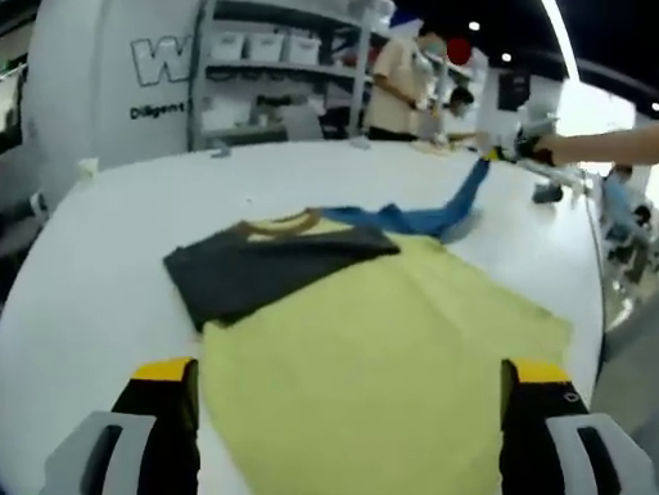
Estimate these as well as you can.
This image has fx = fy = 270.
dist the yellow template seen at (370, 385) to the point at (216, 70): 257 cm.
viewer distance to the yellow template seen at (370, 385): 20 cm.
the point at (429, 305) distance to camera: 28 cm.
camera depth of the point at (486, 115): 417 cm.
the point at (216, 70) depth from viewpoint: 187 cm.
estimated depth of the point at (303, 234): 39 cm.
